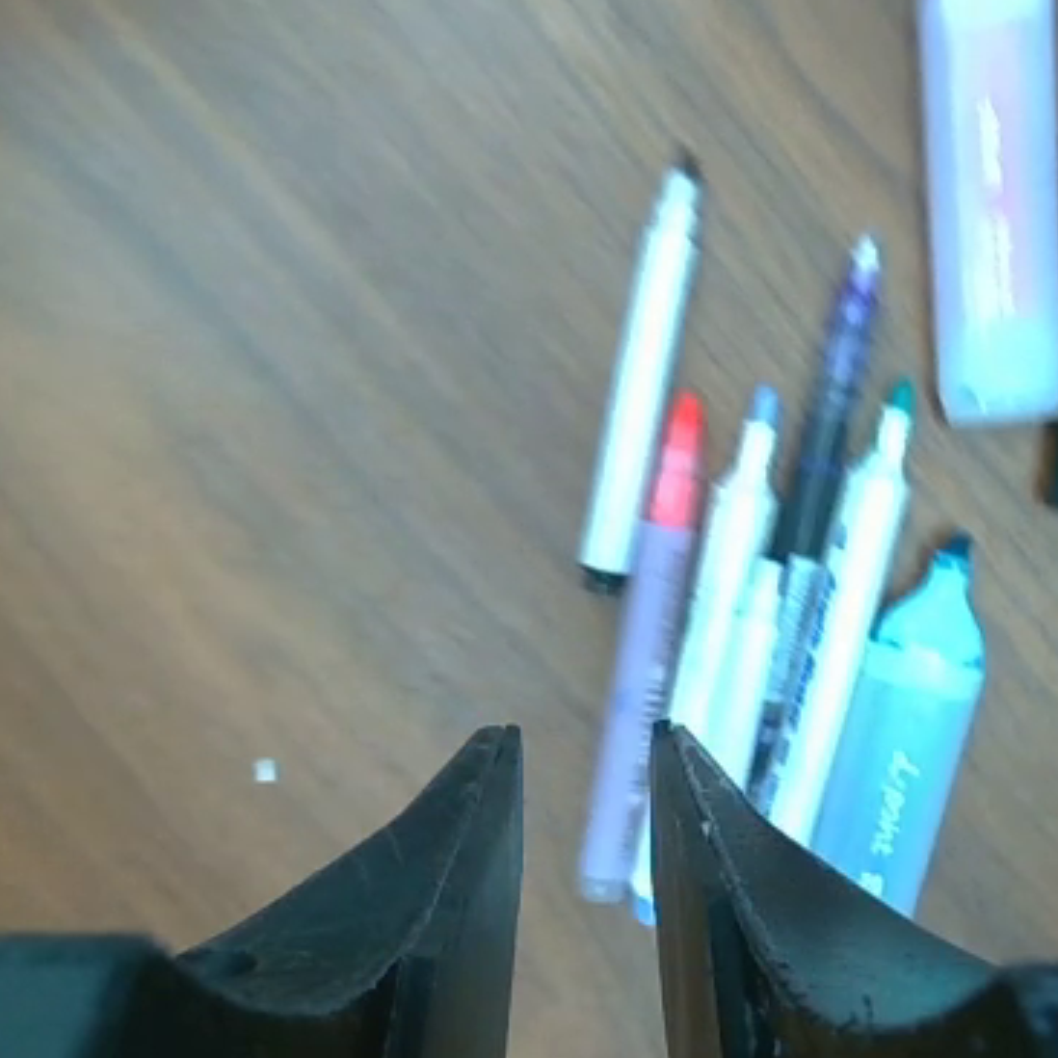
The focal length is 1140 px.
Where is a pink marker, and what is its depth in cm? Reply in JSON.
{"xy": [984, 4], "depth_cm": 20.3}
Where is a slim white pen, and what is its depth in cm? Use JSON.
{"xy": [738, 524], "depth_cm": 22.5}
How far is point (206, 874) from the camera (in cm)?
25.8
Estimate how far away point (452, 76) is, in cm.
22.6
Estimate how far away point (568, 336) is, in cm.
23.2
